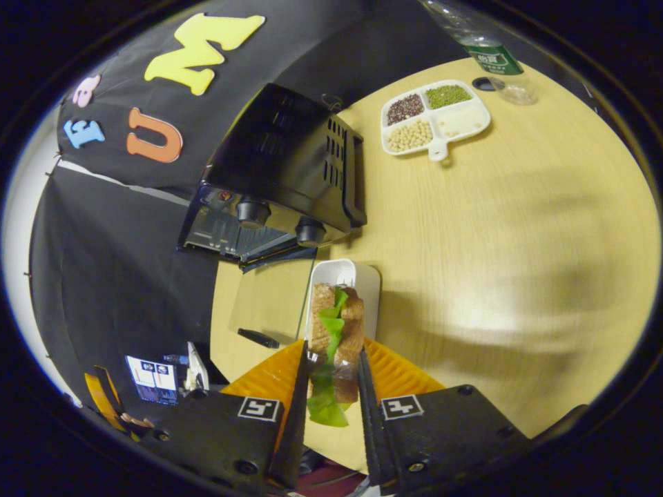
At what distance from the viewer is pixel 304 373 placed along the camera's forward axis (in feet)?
0.320

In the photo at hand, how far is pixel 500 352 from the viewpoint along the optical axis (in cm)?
12.0

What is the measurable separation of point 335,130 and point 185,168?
873mm

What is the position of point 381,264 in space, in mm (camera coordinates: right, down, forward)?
(56, 20, 244)

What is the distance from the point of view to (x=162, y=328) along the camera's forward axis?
988mm

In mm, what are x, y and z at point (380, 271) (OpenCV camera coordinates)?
(54, 29, 243)

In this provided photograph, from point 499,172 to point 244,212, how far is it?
25.0 cm

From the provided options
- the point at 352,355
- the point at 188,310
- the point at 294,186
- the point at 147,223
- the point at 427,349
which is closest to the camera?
the point at 352,355

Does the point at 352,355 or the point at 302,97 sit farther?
the point at 302,97

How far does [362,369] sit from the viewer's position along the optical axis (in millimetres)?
96

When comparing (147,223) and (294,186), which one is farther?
(147,223)

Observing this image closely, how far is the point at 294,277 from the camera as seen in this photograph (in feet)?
1.184

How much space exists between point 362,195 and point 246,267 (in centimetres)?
31.7

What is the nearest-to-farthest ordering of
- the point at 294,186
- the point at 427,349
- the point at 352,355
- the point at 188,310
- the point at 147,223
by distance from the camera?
the point at 352,355, the point at 427,349, the point at 294,186, the point at 147,223, the point at 188,310

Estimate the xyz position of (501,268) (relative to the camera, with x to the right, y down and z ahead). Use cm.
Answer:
(14.1, 1.8, 14.4)

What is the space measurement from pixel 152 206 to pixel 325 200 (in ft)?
4.237

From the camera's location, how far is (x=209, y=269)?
125.9cm

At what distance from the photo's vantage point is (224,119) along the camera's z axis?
0.520 m

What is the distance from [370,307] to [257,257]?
27.1 cm

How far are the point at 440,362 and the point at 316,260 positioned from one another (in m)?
0.231

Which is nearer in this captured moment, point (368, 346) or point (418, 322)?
point (368, 346)

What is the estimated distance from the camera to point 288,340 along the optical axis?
32.9cm

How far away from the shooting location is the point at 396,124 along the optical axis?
256mm
